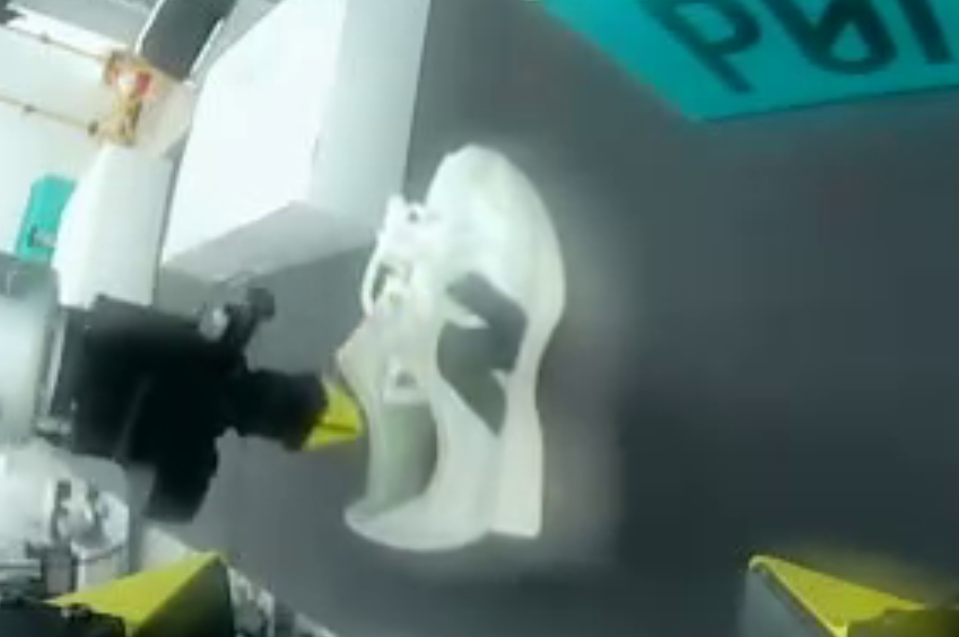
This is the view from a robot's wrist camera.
Let's figure out how wide the shoe at 462,286 is. [centimeters] Tell me briefly.
That'd be about 12.7 cm.
